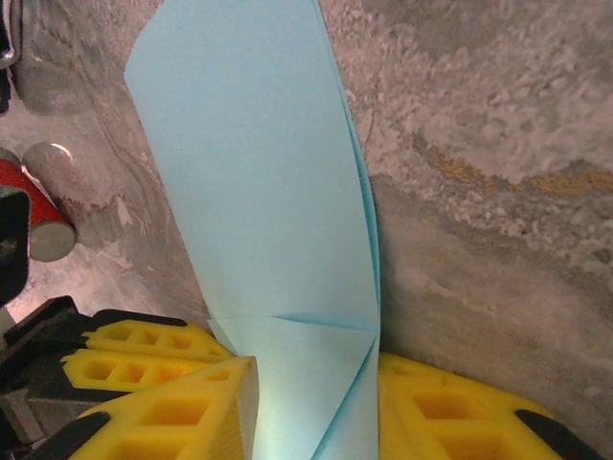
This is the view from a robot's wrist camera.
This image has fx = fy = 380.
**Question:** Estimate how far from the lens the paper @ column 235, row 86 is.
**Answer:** 108 mm.

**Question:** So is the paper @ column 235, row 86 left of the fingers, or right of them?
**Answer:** Left.

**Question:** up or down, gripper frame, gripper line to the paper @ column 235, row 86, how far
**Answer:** Up 63 mm.

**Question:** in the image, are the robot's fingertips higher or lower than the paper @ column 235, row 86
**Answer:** Lower.

